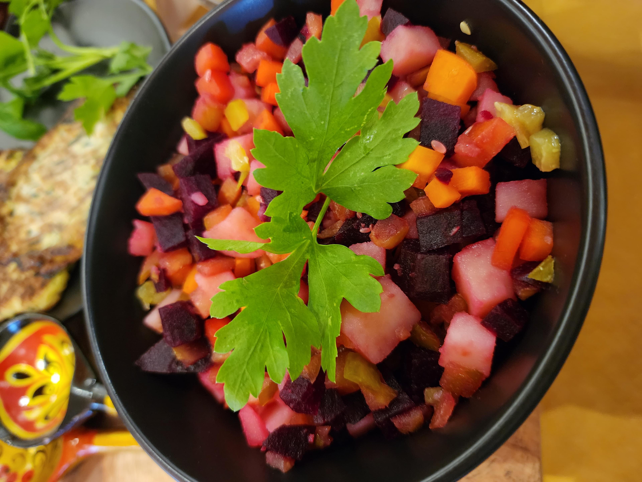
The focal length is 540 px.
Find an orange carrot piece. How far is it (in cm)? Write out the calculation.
Location: (510, 238)
Endpoints: (499, 267), (521, 209)
Span in the image = sqrt((521 - 499)^2 + (267 - 209)^2) = 62 px
Physical span ≈ 1.6 cm
Depth = focal length * physical span / span in the image = 540 * 1.6 / 62 = 13.9 cm
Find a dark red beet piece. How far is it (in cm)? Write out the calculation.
Location: (168, 361)
Endpoints: (139, 358), (209, 366)
Span in the image = sqrt((209 - 139)^2 + (366 - 358)^2) = 70 px
Physical span ≈ 2.3 cm
Depth = focal length * physical span / span in the image = 540 * 2.3 / 70 = 17.7 cm
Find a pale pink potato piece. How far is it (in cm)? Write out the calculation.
Location: (380, 322)
Endpoints: (353, 344), (409, 299)
Span in the image = sqrt((409 - 353)^2 + (344 - 299)^2) = 72 px
Physical span ≈ 1.9 cm
Depth = focal length * physical span / span in the image = 540 * 1.9 / 72 = 14.2 cm
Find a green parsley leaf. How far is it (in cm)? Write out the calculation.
Location: (264, 328)
Endpoints: (235, 409), (309, 238)
Span in the image = sqrt((309 - 235)^2 + (409 - 238)^2) = 186 px
Physical span ≈ 4.9 cm
Depth = focal length * physical span / span in the image = 540 * 4.9 / 186 = 14.2 cm
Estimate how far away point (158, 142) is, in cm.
19.6
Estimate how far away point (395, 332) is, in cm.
14.4
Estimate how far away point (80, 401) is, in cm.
22.3
